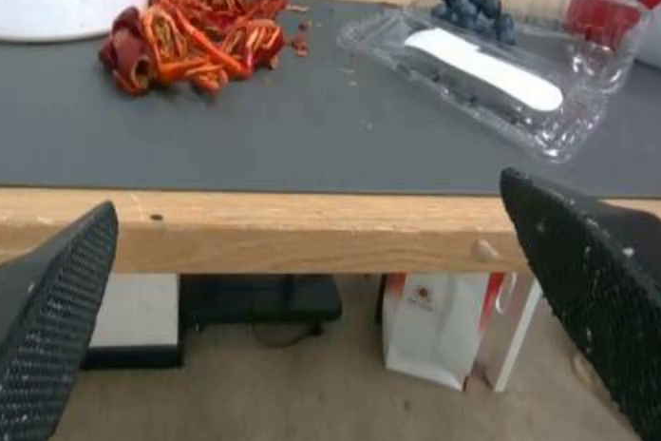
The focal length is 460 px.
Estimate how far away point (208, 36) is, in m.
0.397
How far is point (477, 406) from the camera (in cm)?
115.2
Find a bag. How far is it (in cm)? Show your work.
Location: (434, 314)
Opposite edges: (382, 326), (484, 332)
Size in the image = √((484 − 382)² + (332 − 326)²) = 102 px
Physical size ≈ 24.1 cm
Distance from the camera = focal length × physical size / size in the image = 460 × 24.1 / 102 = 108.7 cm
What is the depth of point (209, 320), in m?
1.216
